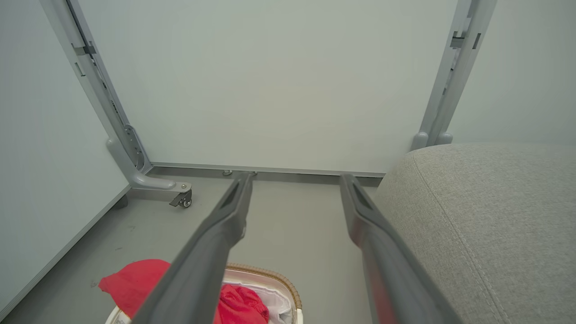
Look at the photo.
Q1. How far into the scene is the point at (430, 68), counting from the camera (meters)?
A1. about 0.548 meters

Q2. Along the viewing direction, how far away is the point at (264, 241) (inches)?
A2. about 24.7 inches

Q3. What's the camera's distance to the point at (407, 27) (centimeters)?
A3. about 50.6 centimeters

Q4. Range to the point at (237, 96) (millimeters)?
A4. about 654 millimeters

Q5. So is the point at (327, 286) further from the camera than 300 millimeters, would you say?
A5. yep

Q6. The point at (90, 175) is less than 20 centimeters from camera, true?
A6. nope

